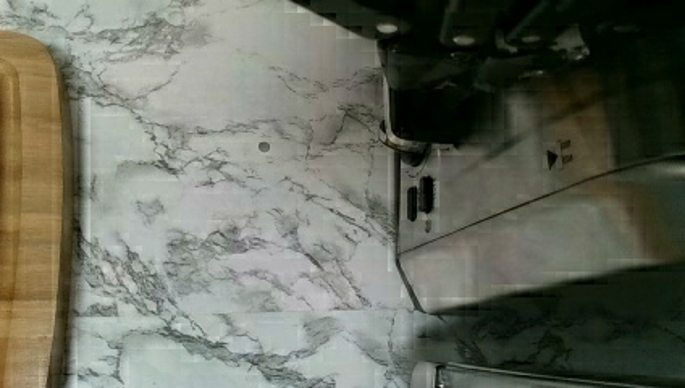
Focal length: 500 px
Looking through the camera, the spot at pixel (472,265) is about 18 centimeters away.
From the camera's viewpoint, the closer of the spot at pixel (26,189) and the spot at pixel (123,84) is the spot at pixel (26,189).
From where the picture was taken, the spot at pixel (162,146) is about 26 centimeters away.
The camera is separated from the spot at pixel (130,83) by 26 centimeters.
The camera is separated from the spot at pixel (385,233) by 27 centimeters.
